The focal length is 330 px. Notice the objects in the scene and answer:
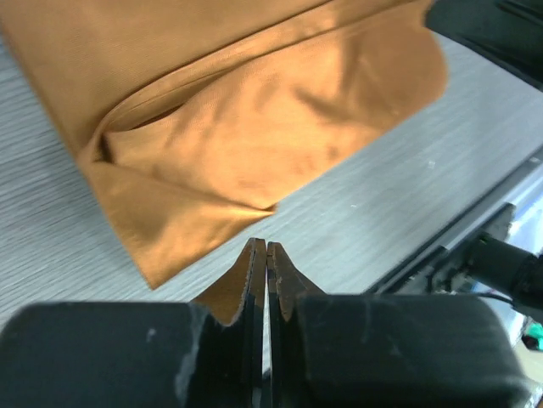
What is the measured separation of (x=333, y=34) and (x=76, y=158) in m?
0.164

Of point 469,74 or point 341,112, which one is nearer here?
point 341,112

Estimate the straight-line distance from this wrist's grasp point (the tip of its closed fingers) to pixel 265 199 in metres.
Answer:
0.069

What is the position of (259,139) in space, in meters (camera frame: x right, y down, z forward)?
(-0.008, -0.040, 0.201)

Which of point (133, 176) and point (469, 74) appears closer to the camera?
point (133, 176)

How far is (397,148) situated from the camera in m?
0.289

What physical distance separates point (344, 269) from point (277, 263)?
0.206 metres

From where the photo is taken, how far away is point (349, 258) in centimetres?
30.4

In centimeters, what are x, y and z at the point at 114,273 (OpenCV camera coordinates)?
(-8.6, 3.7, 18.0)

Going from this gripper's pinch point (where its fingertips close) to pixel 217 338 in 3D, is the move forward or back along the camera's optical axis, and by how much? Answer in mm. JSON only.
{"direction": "back", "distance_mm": 105}

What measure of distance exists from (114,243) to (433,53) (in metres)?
0.252

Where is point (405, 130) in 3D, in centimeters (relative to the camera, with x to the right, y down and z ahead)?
(11.6, -6.5, 28.8)

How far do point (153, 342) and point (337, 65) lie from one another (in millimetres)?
220

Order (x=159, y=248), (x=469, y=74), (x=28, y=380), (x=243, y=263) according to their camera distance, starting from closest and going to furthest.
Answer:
(x=28, y=380), (x=243, y=263), (x=159, y=248), (x=469, y=74)

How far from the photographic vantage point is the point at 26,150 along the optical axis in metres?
0.140

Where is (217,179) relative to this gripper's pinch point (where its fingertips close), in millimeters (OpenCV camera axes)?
(-28, -33, 43)

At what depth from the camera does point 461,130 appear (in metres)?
0.344

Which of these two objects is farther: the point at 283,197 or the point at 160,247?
the point at 283,197

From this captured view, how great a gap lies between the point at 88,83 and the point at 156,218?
6.7 cm

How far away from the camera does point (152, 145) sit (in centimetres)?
16.4

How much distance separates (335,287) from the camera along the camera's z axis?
30.8 cm

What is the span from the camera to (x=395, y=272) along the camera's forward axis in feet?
1.207

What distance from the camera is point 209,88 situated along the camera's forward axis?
0.174 m

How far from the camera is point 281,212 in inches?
9.28

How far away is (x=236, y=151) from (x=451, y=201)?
29.9cm

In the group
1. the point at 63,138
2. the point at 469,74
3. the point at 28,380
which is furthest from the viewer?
the point at 469,74

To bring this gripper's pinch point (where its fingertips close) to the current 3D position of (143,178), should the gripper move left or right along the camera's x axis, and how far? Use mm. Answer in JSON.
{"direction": "left", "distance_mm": 59}
